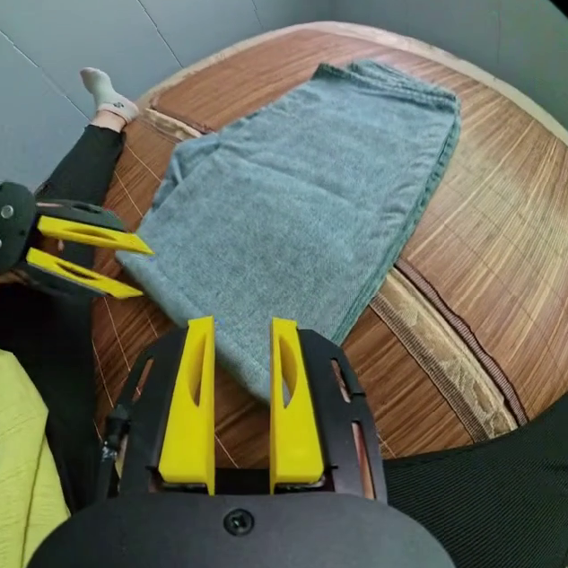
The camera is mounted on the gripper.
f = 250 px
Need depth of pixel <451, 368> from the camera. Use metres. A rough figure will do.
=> 0.23 metres.
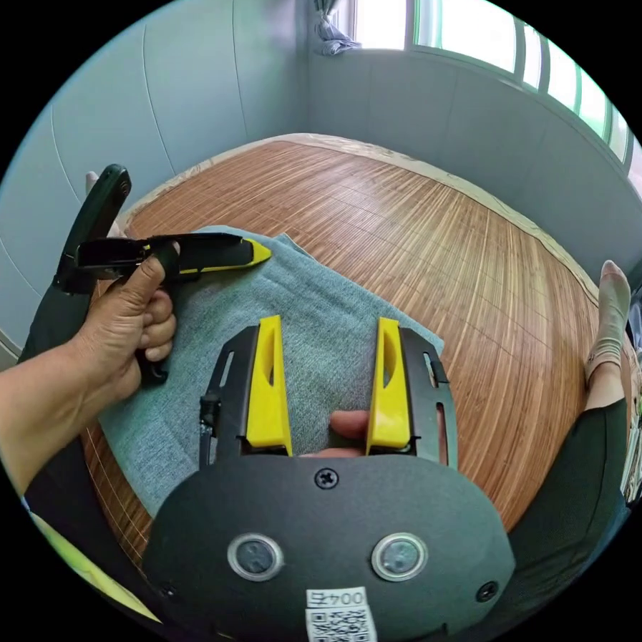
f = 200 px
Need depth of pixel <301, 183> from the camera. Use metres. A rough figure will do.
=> 0.43 metres.
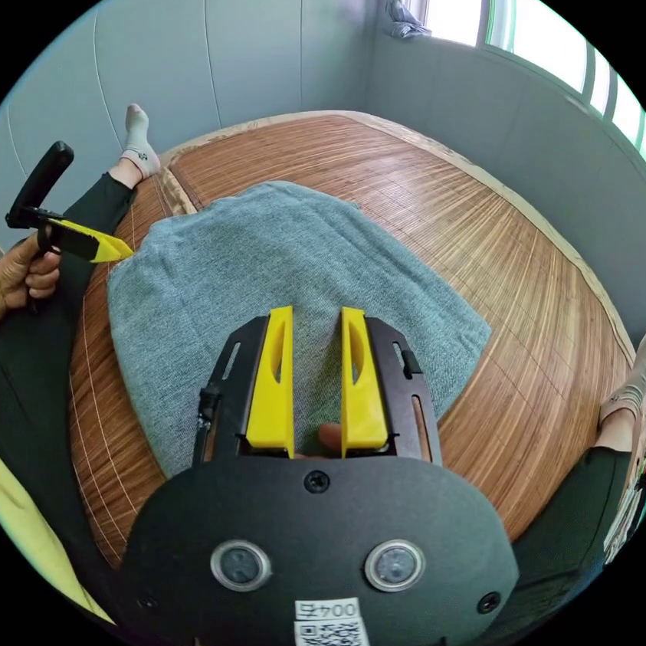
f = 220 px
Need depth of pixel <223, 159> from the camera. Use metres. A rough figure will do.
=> 0.43 metres.
